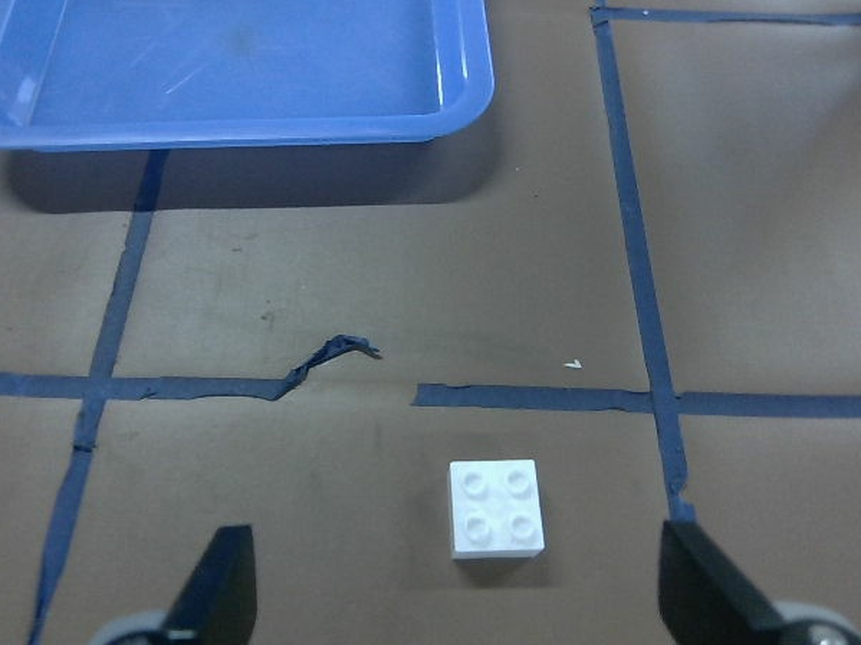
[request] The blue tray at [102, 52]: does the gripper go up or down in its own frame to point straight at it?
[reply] Up.
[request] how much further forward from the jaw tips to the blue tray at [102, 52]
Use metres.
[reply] 0.236 metres.
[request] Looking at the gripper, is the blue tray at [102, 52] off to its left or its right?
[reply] Left.
